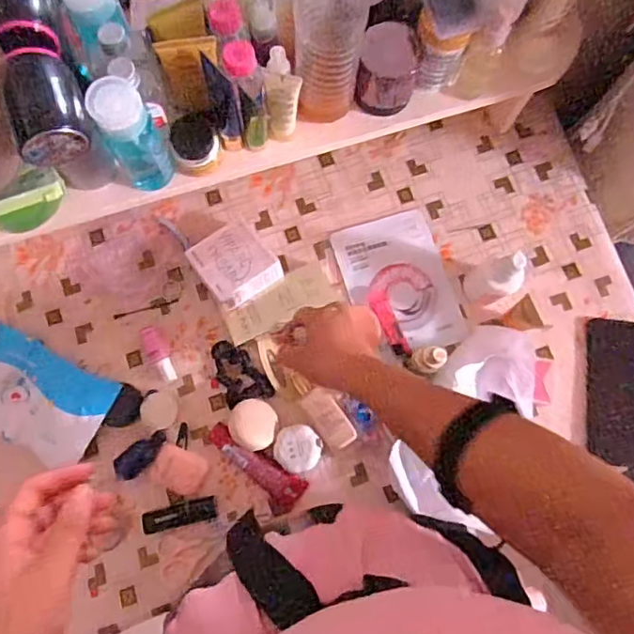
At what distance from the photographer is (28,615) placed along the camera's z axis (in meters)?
0.30

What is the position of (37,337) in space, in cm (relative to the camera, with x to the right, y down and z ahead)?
(-32.2, 2.4, 63.4)

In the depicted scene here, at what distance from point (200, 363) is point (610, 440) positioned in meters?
0.47

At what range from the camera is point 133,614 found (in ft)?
1.92

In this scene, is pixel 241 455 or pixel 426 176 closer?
pixel 241 455

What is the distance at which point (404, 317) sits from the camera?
656 mm

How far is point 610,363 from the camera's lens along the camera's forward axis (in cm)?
66.4

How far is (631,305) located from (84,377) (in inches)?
25.13

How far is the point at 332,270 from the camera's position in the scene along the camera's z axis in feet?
2.19

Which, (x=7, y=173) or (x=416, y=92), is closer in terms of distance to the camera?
(x=7, y=173)

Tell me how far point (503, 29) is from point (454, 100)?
0.402 ft

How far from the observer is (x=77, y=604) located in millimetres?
585

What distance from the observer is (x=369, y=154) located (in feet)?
2.31

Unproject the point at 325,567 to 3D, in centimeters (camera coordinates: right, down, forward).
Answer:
(0.5, 16.2, 37.1)

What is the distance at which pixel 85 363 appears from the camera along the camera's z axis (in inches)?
24.58

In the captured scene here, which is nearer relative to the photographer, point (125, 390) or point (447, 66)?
point (447, 66)

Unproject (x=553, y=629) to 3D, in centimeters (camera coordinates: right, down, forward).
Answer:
(10.2, 13.5, 25.4)

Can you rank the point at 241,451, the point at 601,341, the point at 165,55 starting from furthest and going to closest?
the point at 601,341 > the point at 241,451 > the point at 165,55

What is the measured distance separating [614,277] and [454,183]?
220 millimetres

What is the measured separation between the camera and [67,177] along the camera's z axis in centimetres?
54.2

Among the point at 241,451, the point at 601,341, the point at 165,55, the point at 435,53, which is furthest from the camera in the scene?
the point at 601,341

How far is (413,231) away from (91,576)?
0.53 m

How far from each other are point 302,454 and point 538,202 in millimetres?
420
